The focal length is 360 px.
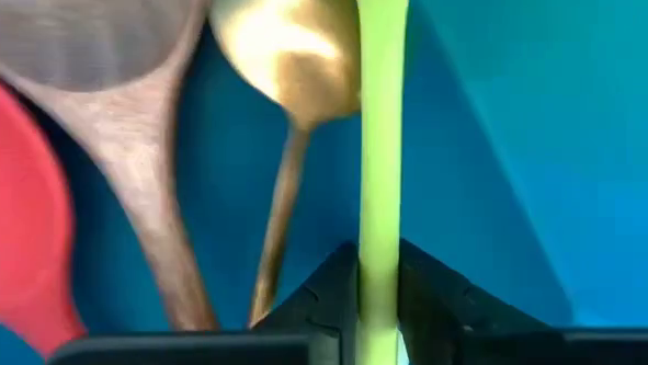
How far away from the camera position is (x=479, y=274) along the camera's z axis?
12.5 cm

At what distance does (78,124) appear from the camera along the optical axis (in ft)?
0.29

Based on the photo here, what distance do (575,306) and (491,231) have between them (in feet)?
0.18

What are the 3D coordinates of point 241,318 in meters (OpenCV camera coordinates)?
(-0.027, 0.045, 0.118)

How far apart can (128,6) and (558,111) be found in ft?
0.43

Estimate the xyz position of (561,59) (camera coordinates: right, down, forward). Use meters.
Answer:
(0.078, -0.040, 0.113)

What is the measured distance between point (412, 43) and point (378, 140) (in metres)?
0.04

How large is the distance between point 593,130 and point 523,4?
0.05 m

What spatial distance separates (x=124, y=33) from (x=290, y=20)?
4.0cm

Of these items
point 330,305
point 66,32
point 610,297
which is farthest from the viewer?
point 610,297

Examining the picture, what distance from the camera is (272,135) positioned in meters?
0.10

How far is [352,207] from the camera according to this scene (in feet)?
0.37

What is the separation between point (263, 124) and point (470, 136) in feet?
0.22

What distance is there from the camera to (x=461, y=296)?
0.220 feet

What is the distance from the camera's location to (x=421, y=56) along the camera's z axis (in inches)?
4.20

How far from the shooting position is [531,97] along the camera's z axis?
11.5 centimetres

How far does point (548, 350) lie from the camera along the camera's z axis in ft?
0.12

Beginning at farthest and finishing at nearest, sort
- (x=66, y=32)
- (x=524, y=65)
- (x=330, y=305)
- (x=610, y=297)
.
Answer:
1. (x=610, y=297)
2. (x=524, y=65)
3. (x=66, y=32)
4. (x=330, y=305)

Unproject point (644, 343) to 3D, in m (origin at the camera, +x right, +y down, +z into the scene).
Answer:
(0.032, 0.016, 0.033)

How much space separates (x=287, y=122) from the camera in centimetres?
10.5

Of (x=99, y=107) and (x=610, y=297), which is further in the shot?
(x=610, y=297)

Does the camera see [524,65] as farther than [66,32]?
Yes

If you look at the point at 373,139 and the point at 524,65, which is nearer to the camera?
the point at 373,139
